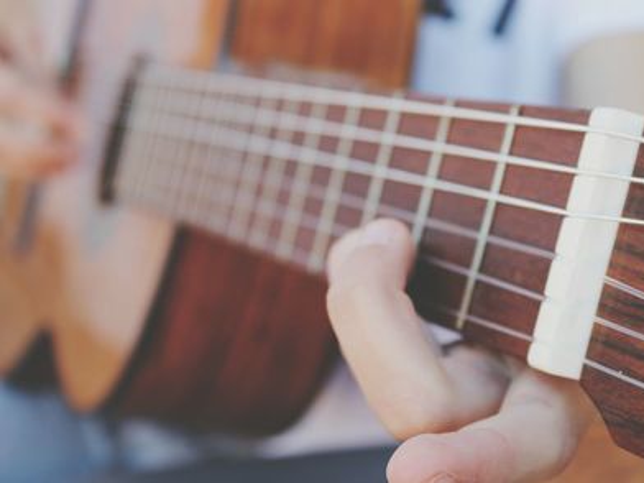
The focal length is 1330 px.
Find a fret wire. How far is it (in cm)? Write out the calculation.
Location: (487, 219)
Endpoints: (459, 329), (516, 105)
Size in the image = √((516 − 459)² + (329 − 105)²) = 231 px
True size ≈ 5.8 cm
Distance = focal length × true size / size in the image = 1330 × 5.8 / 231 = 33.4 cm
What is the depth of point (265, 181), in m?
0.437
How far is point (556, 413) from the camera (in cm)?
31.5
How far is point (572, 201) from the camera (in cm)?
30.6
